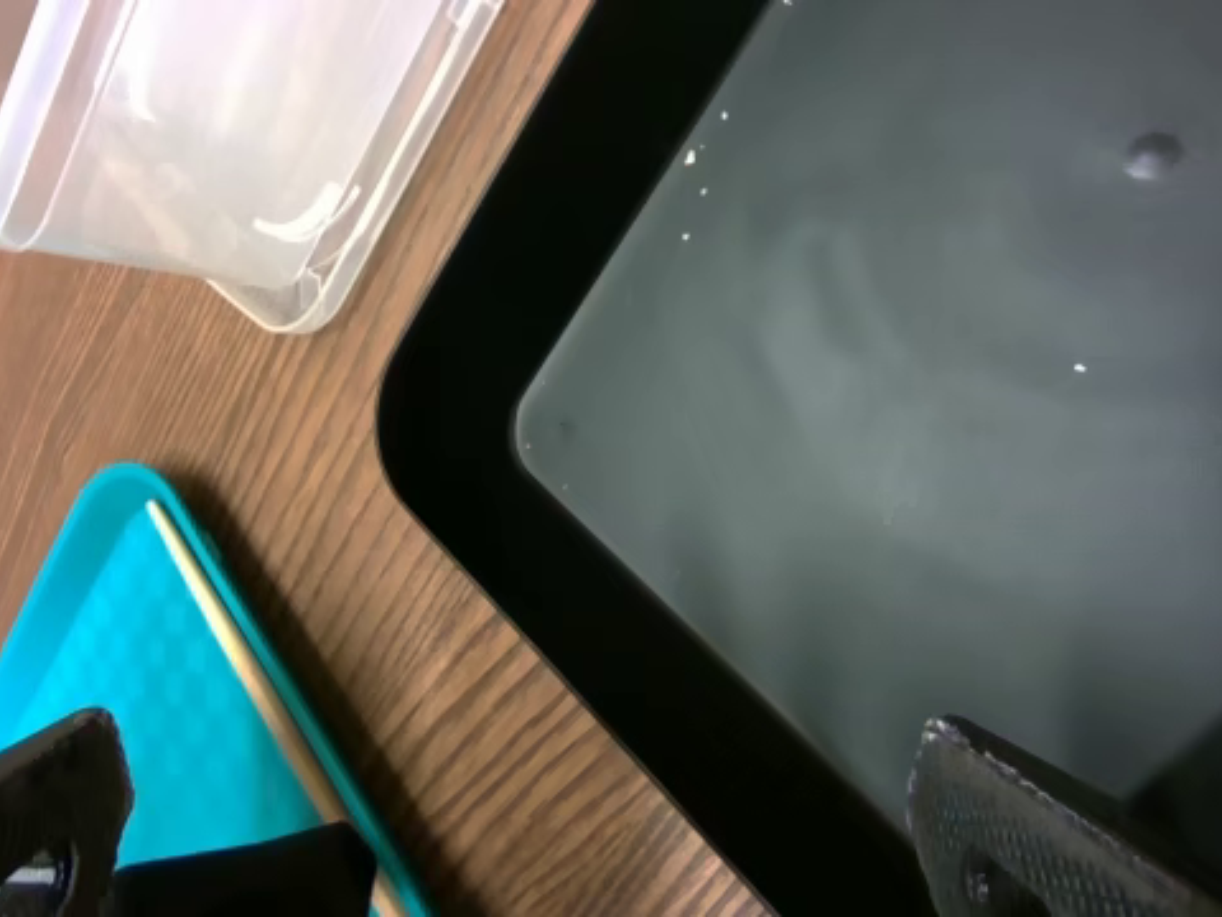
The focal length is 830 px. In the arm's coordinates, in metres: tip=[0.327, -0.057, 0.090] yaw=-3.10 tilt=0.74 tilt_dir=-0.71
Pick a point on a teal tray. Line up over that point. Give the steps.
Teal tray: at (110, 648)
Where the gripper would land: (773, 639)
Offset right in the image: about -0.260 m
Offset up in the image: about -0.030 m
Image right, in the arm's axes = (cos(yaw), sin(yaw)) = (cos(-3.10), sin(-3.10)) = (-0.999, -0.042)
Image up, in the arm's axes = (-sin(yaw), cos(yaw)) = (0.042, -0.999)
Move = offset right * image right + offset up * image up = -0.260 * (-0.999, -0.042) + (-0.030) * (0.042, -0.999) = (0.258, 0.041) m
Goal = tip + move = (0.327, -0.057) + (0.258, 0.041) = (0.585, -0.016) m
Distance to move = sqrt(0.258^2 + 0.041^2) = 0.261 m
Lined up to begin with (within 0.02 m)? 0.261 >= 0.02, so no
